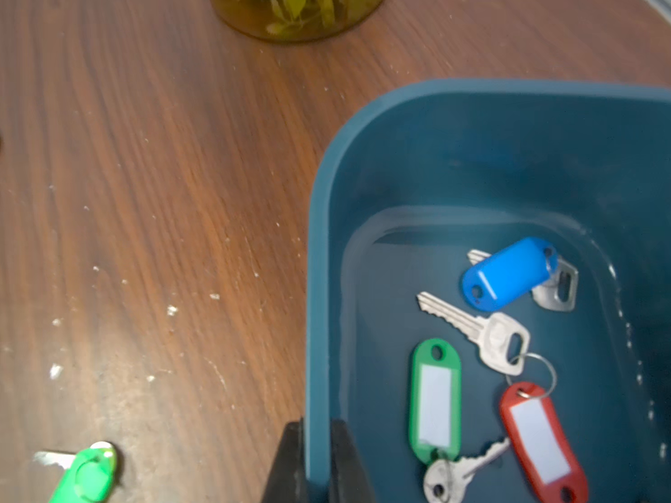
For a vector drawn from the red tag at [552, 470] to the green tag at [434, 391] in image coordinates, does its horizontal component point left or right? left
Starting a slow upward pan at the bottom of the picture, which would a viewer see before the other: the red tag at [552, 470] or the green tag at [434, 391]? the red tag
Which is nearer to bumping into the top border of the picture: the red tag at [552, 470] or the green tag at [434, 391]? the green tag
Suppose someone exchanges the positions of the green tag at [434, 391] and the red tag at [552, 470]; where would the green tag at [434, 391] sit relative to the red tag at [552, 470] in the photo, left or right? right
